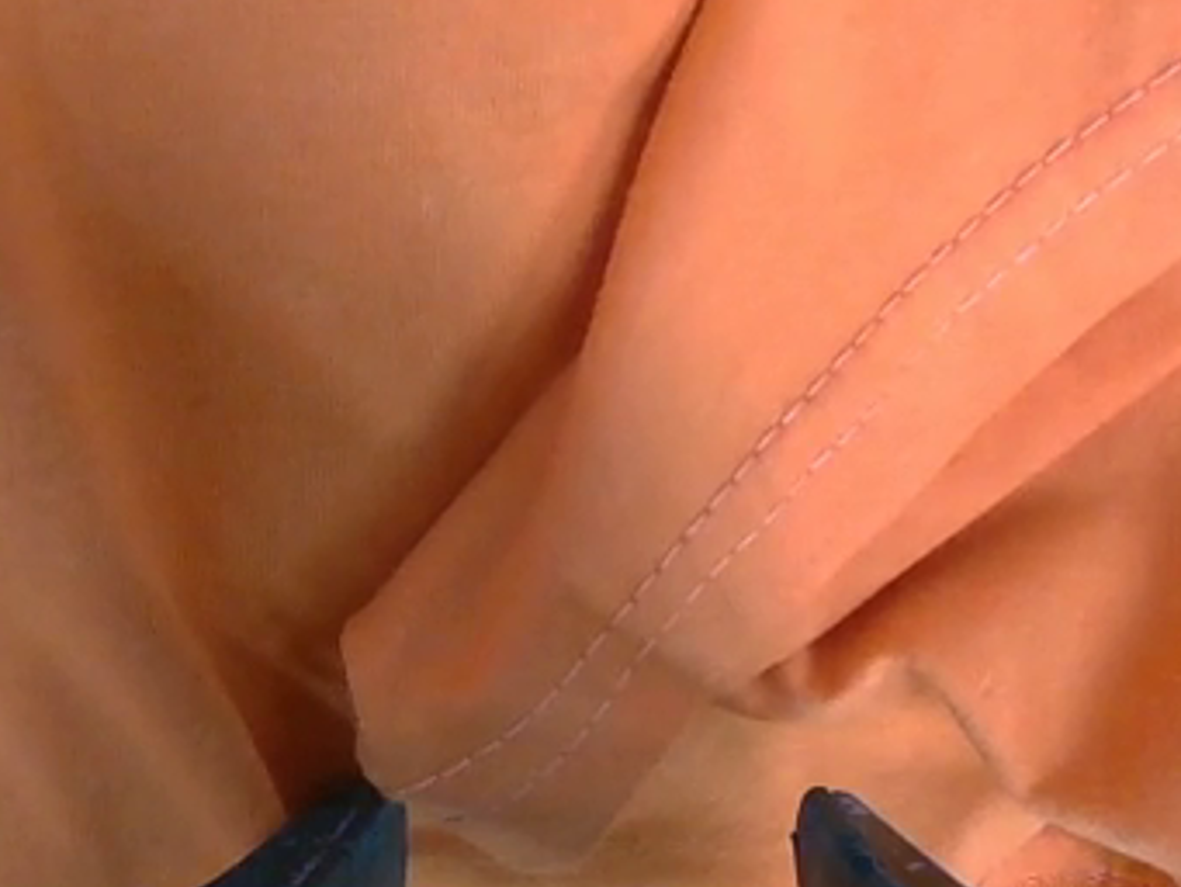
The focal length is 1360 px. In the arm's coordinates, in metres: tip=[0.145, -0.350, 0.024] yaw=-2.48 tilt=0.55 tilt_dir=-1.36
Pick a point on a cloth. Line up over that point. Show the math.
Cloth: at (618, 323)
Spot straight below the gripper: (600, 822)
Offset right in the image ~ -0.001 m
Offset up in the image ~ 0.055 m
Image right, in the arm's axes = (cos(yaw), sin(yaw)) = (cos(-2.48), sin(-2.48)) = (-0.789, -0.614)
Image up, in the arm's axes = (-sin(yaw), cos(yaw)) = (0.614, -0.789)
Move = offset right * image right + offset up * image up = -0.001 * (-0.789, -0.614) + 0.055 * (0.614, -0.789) = (0.035, -0.043) m
New position = tip + move = (0.145, -0.350) + (0.035, -0.043) = (0.180, -0.393) m
Distance to move = sqrt(0.035**2 + (-0.043)**2) = 0.055 m
Lined up before moving (within 0.02 m)? 0.055 >= 0.02, so no
